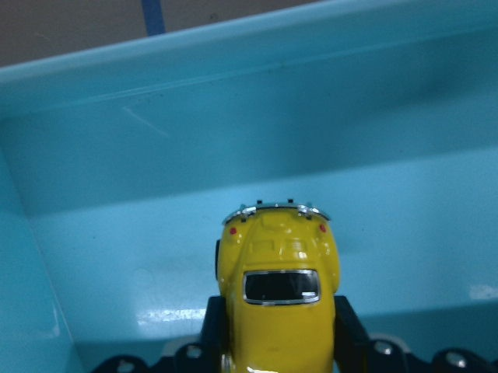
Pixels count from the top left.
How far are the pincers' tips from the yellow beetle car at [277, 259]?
roughly 48 millimeters
